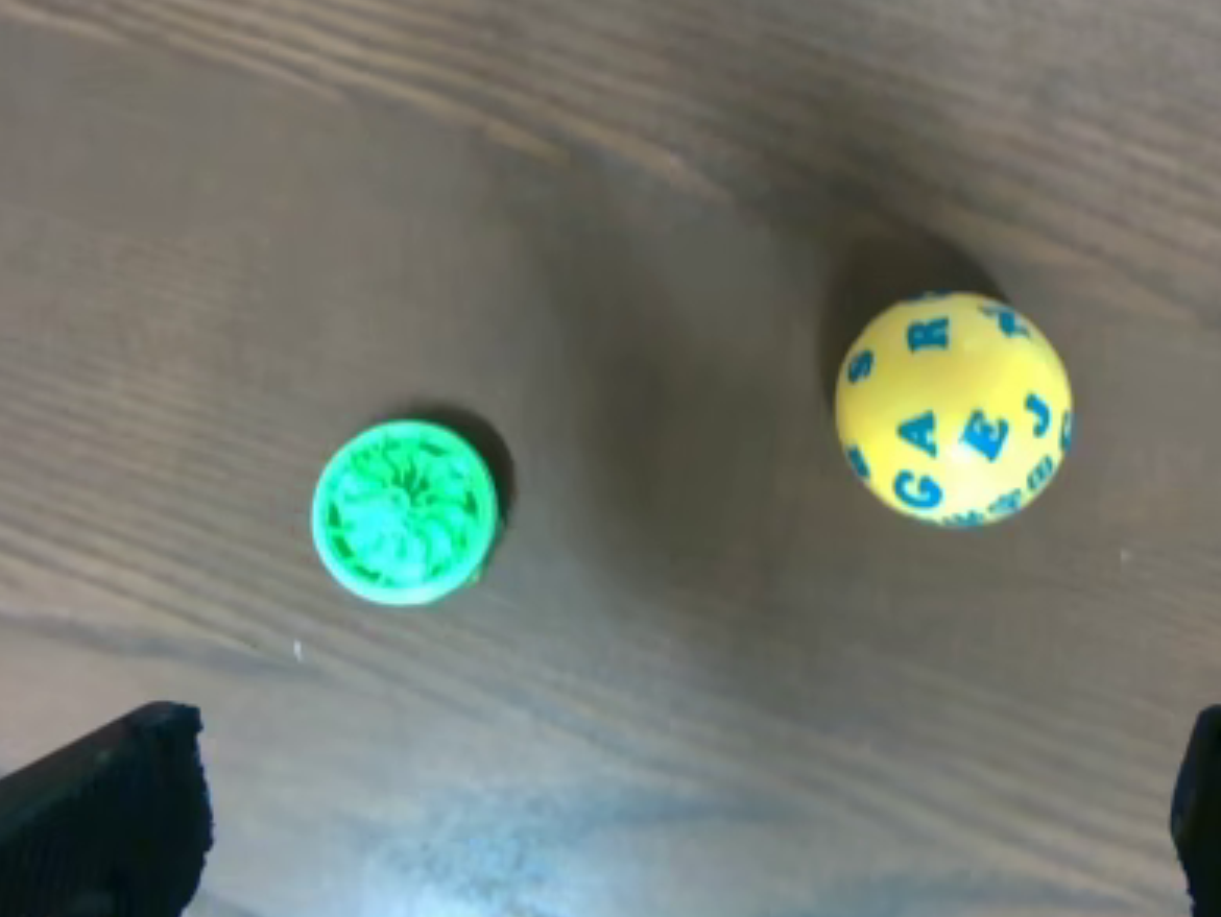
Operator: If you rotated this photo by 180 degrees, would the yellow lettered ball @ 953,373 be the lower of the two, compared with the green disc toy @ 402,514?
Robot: Yes
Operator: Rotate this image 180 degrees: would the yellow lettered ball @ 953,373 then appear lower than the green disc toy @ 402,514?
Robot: Yes
